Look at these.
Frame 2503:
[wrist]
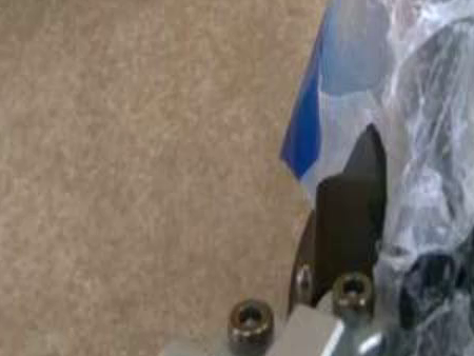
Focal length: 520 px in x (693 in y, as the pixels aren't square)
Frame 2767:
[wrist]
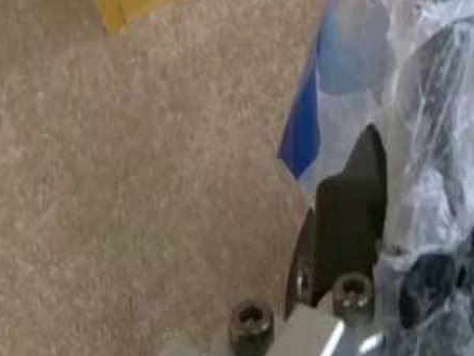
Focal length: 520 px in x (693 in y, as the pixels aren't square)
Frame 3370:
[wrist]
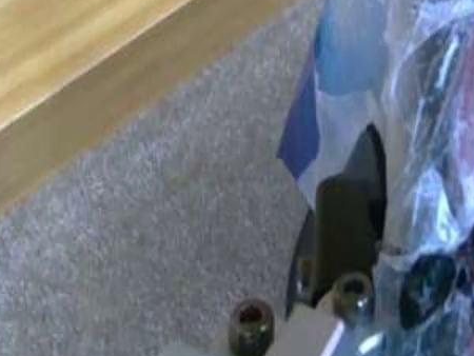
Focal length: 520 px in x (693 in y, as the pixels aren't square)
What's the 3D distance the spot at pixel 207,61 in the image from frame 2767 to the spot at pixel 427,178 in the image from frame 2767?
Measured in 3D, the distance from the spot at pixel 207,61 in the image from frame 2767 to the spot at pixel 427,178 in the image from frame 2767 is 37.4 centimeters.

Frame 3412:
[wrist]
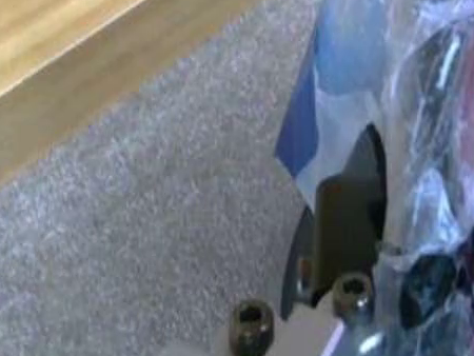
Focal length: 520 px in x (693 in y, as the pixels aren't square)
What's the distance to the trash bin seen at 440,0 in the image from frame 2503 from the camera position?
The estimated depth of the trash bin seen at 440,0 in the image from frame 2503 from the camera is 10.8 centimeters.

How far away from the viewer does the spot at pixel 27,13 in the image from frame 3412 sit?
The camera sees the spot at pixel 27,13 in the image from frame 3412 at a depth of 31.5 centimeters.

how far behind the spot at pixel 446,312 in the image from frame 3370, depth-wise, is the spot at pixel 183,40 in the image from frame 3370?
The depth gap between the spot at pixel 446,312 in the image from frame 3370 and the farther spot at pixel 183,40 in the image from frame 3370 is 27.0 centimeters.

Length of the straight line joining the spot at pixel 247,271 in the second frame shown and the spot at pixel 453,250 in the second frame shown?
The segment joining the spot at pixel 247,271 in the second frame shown and the spot at pixel 453,250 in the second frame shown has a length of 31.3 centimeters.

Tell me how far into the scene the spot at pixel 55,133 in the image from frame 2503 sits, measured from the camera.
The distance between the camera and the spot at pixel 55,133 in the image from frame 2503 comes out to 51.3 centimeters.

